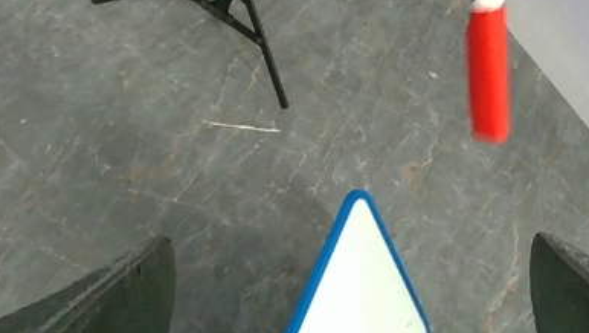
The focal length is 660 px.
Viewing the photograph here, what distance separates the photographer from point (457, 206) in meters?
0.638

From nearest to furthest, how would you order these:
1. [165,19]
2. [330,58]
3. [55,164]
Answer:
[55,164], [165,19], [330,58]

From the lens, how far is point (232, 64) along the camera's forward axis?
1.983ft

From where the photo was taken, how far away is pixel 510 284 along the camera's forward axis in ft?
2.053

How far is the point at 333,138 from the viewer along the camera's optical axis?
61.5 centimetres

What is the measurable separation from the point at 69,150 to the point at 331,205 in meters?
0.219

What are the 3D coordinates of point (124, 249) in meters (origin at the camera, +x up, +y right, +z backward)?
(-0.062, -0.125, -0.505)

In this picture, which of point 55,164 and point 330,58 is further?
point 330,58

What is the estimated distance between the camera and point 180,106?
0.569 meters

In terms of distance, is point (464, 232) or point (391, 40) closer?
point (464, 232)

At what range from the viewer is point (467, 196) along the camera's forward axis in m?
0.649

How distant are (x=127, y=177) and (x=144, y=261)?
412 millimetres

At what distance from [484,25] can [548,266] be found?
0.289 feet

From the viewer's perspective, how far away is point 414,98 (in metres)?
0.672

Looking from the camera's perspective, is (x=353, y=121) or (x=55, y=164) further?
(x=353, y=121)

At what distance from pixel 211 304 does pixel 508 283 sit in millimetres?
294

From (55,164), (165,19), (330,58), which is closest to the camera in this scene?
(55,164)

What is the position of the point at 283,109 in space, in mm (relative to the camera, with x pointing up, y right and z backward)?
(52, -9, -607)

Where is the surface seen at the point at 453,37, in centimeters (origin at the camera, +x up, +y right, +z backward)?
(14.5, 18.1, -73.1)

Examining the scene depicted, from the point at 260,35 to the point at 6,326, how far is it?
19.77 inches

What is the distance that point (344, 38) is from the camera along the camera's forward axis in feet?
2.188

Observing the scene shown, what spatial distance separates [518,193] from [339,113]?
21.2cm

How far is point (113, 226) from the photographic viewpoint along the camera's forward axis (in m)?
0.510
